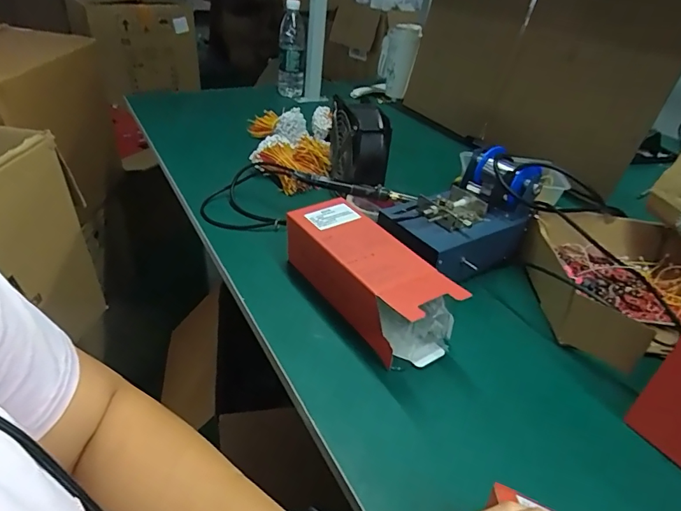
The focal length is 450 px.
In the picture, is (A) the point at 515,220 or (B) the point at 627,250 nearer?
(A) the point at 515,220

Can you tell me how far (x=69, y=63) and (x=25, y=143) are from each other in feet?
2.05

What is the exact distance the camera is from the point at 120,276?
147.6 centimetres

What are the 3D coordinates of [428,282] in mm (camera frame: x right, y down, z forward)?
(89, 27, 454)

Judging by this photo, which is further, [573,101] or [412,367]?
[573,101]

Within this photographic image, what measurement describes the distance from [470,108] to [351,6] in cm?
100.6

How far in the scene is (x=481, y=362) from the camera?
0.48 metres

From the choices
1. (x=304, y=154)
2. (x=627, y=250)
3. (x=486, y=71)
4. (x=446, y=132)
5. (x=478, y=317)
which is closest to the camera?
(x=478, y=317)

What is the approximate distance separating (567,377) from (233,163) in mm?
667

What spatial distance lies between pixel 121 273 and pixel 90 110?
0.51m

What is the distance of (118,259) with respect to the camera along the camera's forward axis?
1.48 metres

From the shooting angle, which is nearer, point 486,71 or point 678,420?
point 678,420

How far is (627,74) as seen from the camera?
0.97m

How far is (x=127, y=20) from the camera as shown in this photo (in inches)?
71.15

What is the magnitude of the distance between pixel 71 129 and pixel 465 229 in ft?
3.74

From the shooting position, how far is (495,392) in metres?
0.45

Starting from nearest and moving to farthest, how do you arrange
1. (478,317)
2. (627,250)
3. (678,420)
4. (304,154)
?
1. (678,420)
2. (478,317)
3. (627,250)
4. (304,154)

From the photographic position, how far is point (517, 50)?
108.7 centimetres

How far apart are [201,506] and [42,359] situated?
129 millimetres

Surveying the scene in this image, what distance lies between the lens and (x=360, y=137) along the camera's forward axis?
66.5 centimetres

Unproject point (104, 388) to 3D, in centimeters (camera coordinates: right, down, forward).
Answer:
(-17.2, 9.7, 32.8)

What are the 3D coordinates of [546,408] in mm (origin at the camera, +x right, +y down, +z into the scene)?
(202, 150, 441)

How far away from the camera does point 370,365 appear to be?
468 millimetres
